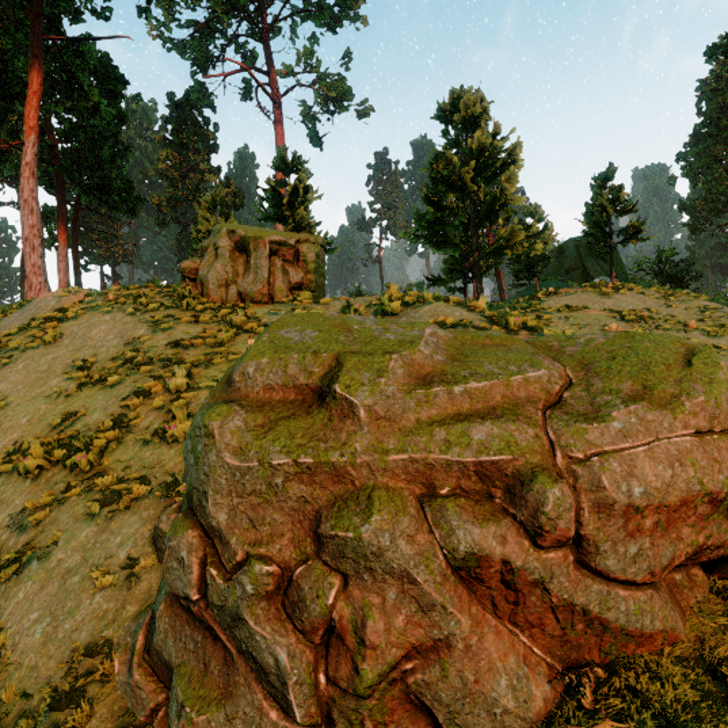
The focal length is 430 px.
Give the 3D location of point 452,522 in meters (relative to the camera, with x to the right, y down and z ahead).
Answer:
(0.63, 1.14, 3.15)

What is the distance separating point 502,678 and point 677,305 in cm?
1972

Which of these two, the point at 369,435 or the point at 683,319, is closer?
the point at 369,435

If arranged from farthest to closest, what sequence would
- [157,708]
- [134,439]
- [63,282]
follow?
[63,282], [134,439], [157,708]

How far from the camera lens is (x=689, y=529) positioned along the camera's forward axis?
3.40m

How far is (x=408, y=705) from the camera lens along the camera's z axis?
3299 millimetres

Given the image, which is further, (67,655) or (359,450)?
(67,655)

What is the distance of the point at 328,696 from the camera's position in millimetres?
3204

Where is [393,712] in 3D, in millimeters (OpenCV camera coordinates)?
(221, 2559, 3270)

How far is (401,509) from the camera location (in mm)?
3212

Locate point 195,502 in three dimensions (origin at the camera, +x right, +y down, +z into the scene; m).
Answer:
(-1.36, 1.12, 3.56)

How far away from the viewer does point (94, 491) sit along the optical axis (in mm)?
6836

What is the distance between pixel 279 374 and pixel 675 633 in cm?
383

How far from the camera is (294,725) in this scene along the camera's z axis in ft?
10.5

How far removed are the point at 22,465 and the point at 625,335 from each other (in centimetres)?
914

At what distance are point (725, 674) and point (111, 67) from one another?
38.3 metres

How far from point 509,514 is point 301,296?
35.4 feet

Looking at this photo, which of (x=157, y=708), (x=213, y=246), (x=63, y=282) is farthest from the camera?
(x=63, y=282)

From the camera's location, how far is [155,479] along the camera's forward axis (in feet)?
22.2

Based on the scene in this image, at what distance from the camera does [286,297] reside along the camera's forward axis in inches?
544

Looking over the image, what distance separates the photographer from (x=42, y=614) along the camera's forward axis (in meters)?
5.45

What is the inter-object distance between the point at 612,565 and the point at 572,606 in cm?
42
